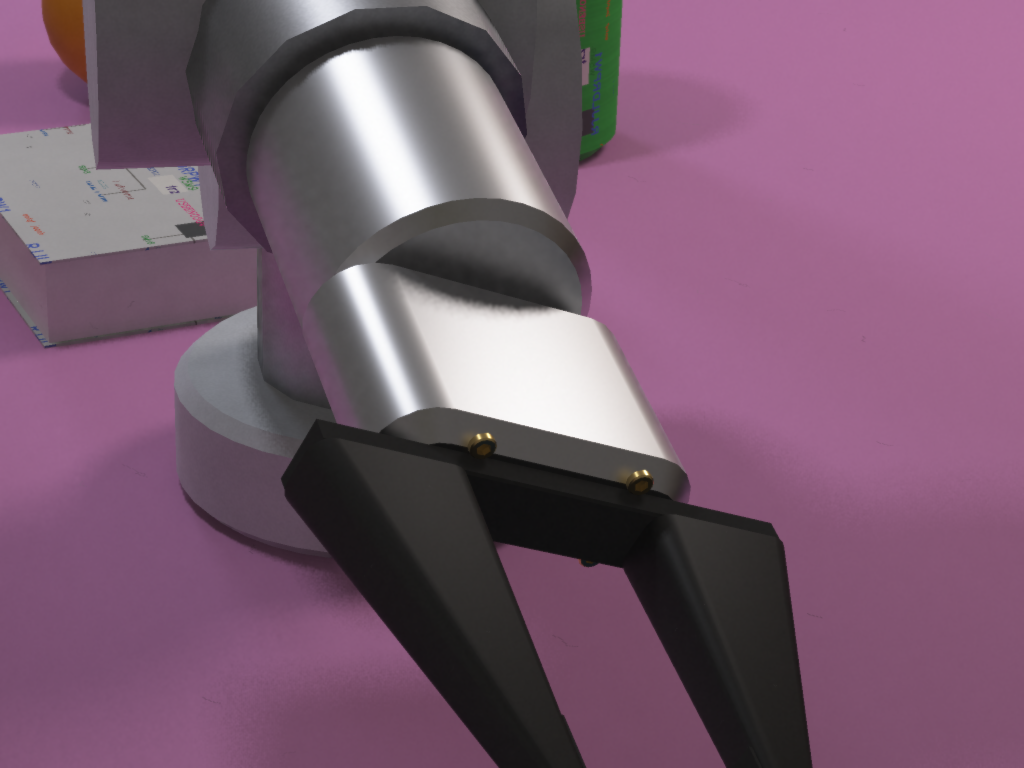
What's the depth to the spot at (121,41)?
A) 49 in
B) 75 in
C) 33 in
D) 21 in
Answer: D)
State how much farther from the camera the spot at (818,733) is than the spot at (478,262).
A) 6 in
B) 12 in
C) 26 in
D) 56 in
Answer: A)
Out of the spot at (736,755) and the spot at (745,472), which is closer in?
A) the spot at (736,755)
B) the spot at (745,472)
Answer: A)
Camera distance of the spot at (397,61)?
A) 98 in
B) 58 in
C) 20 in
D) 34 in
Answer: C)
